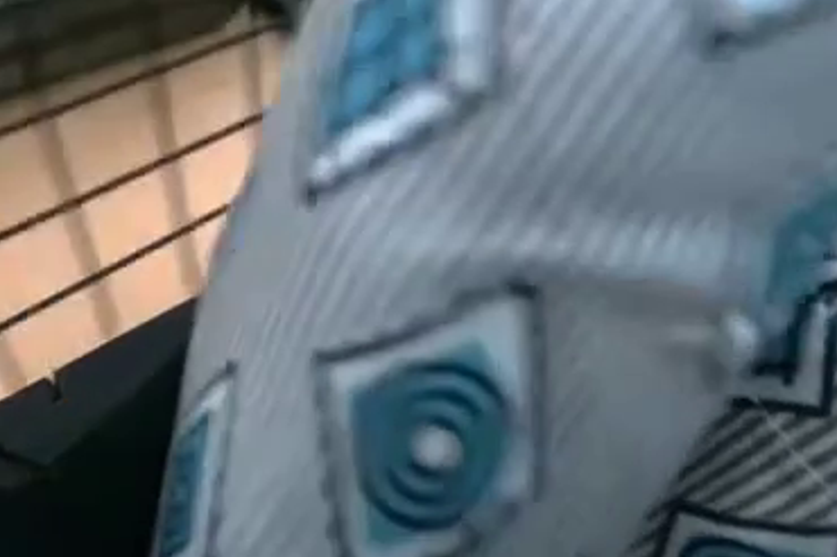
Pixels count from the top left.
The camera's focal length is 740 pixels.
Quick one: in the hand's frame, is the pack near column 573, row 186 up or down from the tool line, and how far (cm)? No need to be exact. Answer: 4 centimeters up.
